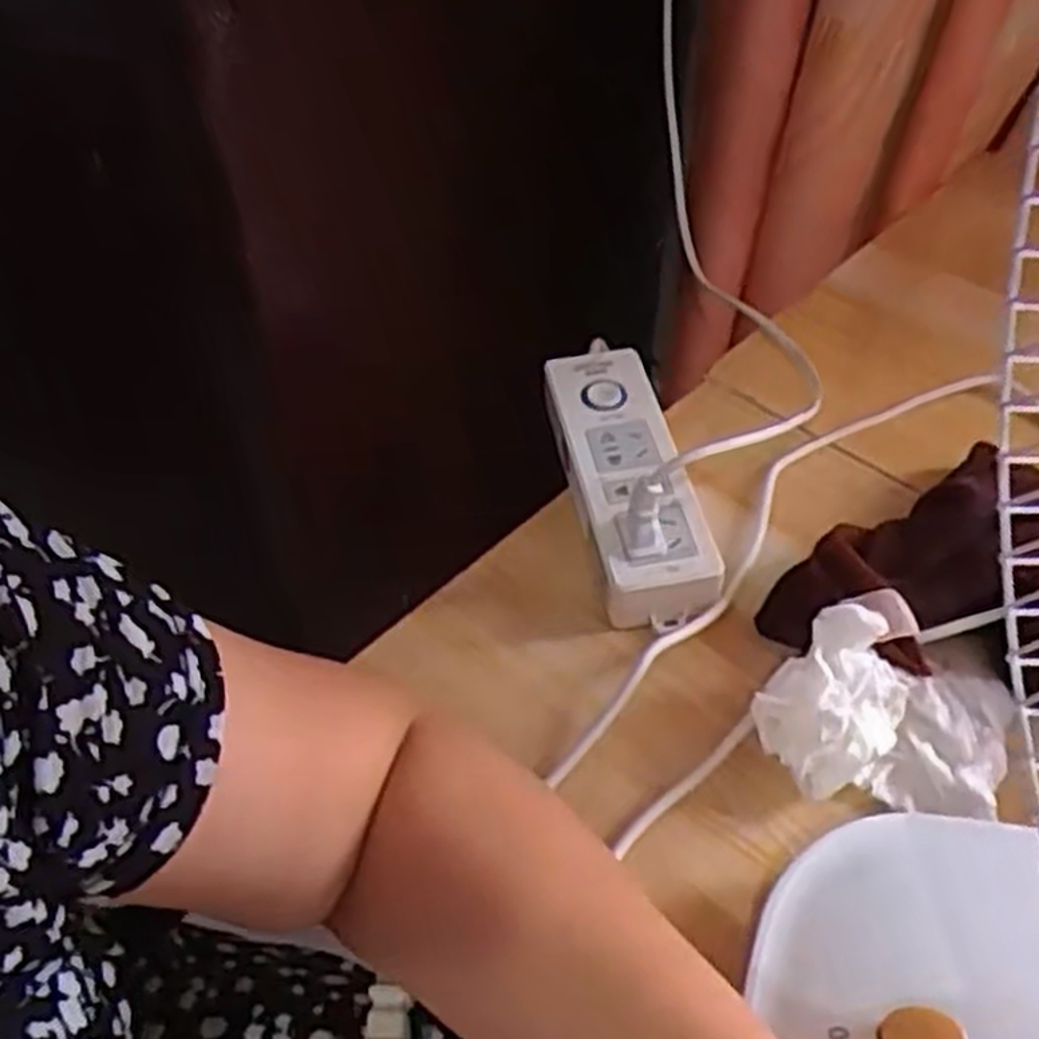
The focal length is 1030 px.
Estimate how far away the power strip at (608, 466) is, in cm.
53.7
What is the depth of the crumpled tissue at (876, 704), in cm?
43.3
